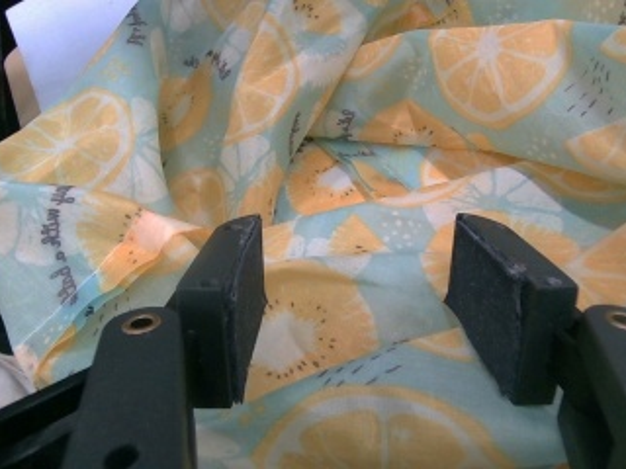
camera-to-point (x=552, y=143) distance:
0.151 metres
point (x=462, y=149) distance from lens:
0.177 metres
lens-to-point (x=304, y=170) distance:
0.197 metres
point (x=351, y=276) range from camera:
0.131 metres
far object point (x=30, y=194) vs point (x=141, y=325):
point (x=30, y=194)
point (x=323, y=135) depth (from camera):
0.197 metres
